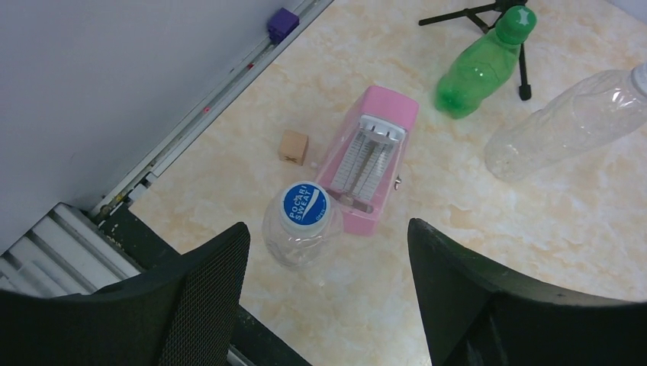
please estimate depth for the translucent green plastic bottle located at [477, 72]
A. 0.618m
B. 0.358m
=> B
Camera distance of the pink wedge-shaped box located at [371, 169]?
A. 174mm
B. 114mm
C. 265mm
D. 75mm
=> C
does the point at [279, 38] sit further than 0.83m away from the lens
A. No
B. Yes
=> A
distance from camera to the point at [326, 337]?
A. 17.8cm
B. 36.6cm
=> B
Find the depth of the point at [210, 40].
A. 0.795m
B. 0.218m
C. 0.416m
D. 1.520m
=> C
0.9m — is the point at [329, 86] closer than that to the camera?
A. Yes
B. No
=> A
